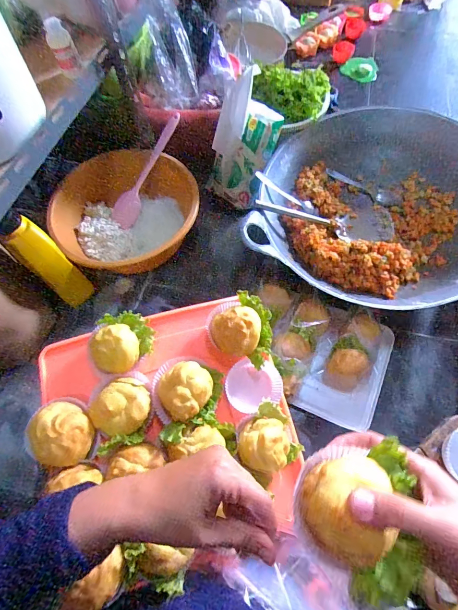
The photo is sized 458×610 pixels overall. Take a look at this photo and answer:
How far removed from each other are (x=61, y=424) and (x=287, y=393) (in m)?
0.314

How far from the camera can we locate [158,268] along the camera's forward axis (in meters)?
0.687

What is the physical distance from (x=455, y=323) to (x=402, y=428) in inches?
8.62

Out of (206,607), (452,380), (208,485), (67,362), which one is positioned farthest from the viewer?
(452,380)

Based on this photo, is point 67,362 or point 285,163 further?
point 285,163

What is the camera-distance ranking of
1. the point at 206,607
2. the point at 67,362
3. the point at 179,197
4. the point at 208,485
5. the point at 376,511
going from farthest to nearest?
the point at 179,197
the point at 67,362
the point at 206,607
the point at 208,485
the point at 376,511

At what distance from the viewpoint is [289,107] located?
2.223ft

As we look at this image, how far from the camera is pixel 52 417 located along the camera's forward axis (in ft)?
1.234

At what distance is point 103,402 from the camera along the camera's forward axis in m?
0.390

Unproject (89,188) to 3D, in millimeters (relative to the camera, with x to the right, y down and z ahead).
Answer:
(-292, -244, 716)

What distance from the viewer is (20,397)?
0.644m

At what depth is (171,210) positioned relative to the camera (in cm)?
76.1

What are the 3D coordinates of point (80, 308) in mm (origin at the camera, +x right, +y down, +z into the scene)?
(-298, 8, 685)

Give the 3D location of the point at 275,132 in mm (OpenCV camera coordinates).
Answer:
(86, -322, 638)

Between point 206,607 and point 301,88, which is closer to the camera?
point 206,607

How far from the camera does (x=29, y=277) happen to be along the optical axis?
2.039 ft

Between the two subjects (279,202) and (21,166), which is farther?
(279,202)

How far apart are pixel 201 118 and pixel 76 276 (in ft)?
1.321

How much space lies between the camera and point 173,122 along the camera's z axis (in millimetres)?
692

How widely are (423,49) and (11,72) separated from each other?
1070 mm

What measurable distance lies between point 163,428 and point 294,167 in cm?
56.2

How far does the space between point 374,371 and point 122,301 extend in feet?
1.611

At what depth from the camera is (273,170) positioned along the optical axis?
67.5 cm
